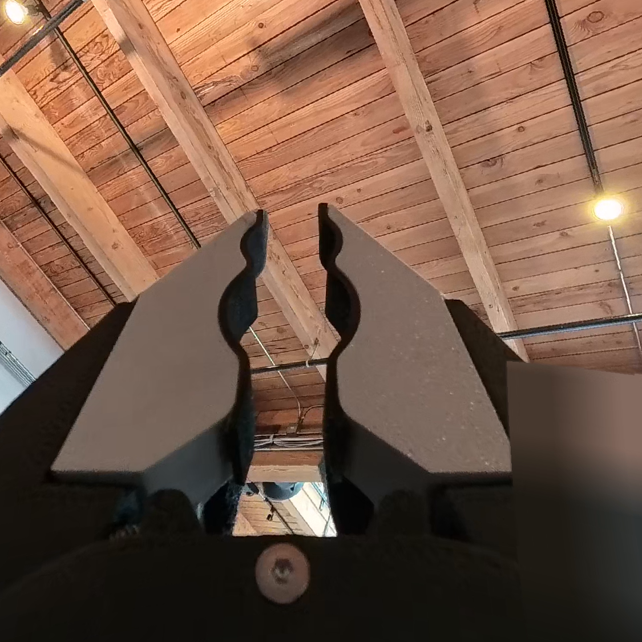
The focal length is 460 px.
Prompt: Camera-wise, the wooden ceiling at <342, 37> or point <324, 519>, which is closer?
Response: The wooden ceiling at <342, 37>.

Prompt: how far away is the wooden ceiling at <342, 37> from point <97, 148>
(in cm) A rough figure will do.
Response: 192 cm or so.

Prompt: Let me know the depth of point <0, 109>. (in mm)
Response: Roughly 2717 mm.

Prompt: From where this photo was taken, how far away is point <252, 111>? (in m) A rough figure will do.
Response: It's roughly 2.52 m from the lens.

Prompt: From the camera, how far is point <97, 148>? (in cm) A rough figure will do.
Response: Roughly 302 cm.

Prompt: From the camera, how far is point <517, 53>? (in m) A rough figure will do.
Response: Estimated at 1.99 m.

